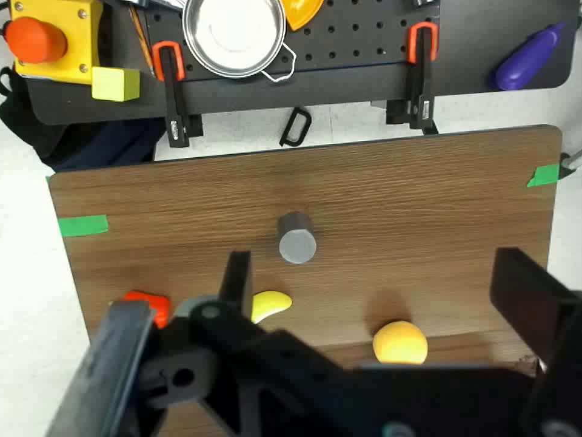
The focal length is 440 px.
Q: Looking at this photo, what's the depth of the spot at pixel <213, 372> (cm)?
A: Depth: 10.6 cm.
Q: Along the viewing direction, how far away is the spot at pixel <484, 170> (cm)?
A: 55.4 cm, roughly.
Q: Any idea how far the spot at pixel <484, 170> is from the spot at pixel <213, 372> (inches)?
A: Estimated: 20.8 in.
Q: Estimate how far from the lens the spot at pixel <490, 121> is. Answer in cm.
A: Approximately 126.8 cm.
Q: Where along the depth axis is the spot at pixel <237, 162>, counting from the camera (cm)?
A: It's about 53.8 cm away.
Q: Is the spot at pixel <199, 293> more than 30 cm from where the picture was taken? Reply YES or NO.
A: YES
